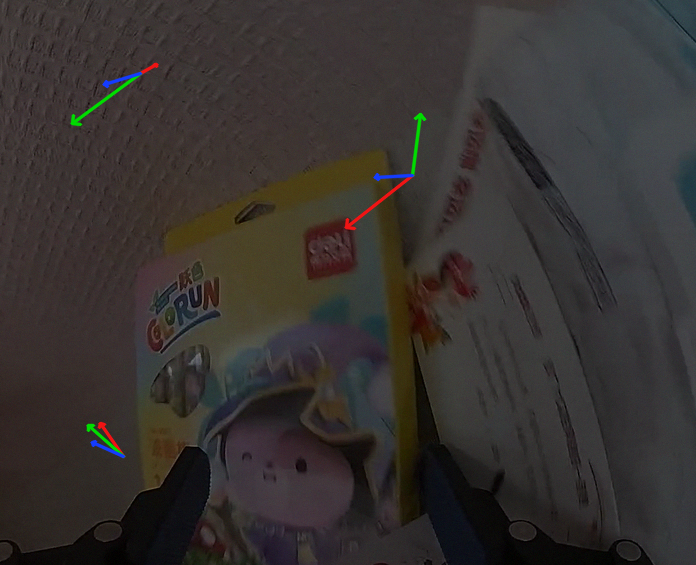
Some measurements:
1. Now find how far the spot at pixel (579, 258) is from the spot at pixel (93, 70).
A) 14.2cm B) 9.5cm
A
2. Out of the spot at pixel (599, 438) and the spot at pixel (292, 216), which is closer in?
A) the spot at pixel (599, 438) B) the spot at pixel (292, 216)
A
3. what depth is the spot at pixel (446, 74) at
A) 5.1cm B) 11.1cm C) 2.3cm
B
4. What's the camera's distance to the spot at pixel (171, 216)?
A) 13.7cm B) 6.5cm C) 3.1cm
A
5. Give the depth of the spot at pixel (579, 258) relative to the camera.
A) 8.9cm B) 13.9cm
A
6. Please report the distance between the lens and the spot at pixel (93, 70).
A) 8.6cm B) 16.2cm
A
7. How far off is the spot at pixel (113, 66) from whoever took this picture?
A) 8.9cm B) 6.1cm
A
